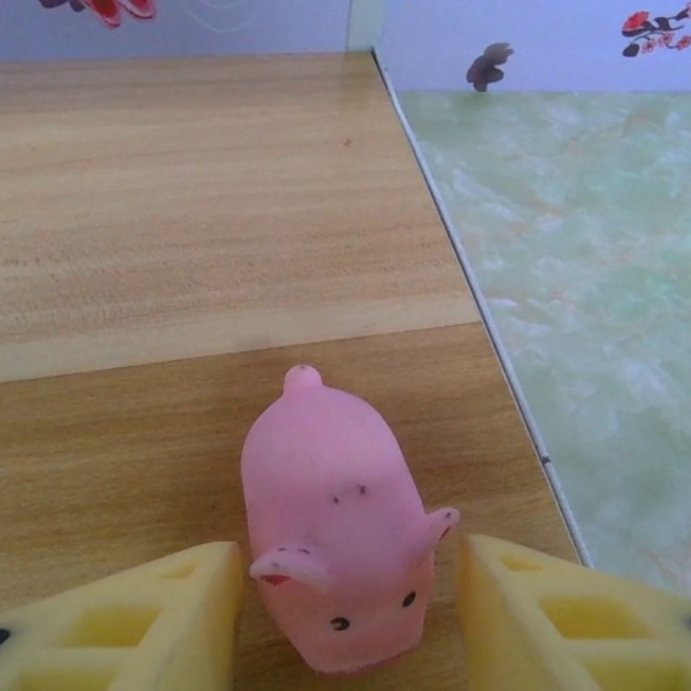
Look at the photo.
### From where this photo was taken, how far away is the pink pig at (343, 536)?
About 8.2 cm

### Am I right that the pink pig at (343, 536) is wider than 1.8 cm? (Y/N)
Y

### The pink pig at (343, 536) — how long is it?
About 4.4 cm

